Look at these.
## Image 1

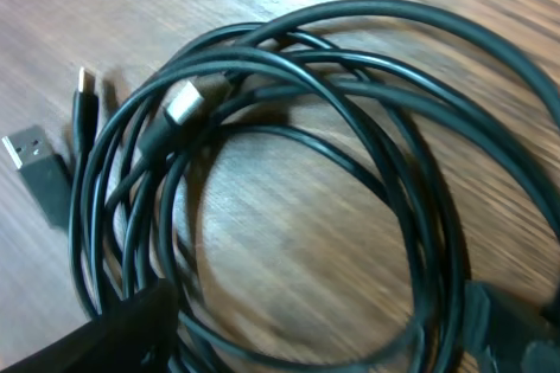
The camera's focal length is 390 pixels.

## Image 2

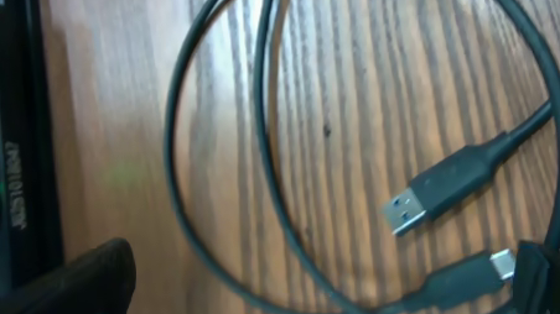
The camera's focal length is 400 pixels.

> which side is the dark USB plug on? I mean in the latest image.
right
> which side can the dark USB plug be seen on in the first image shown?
left
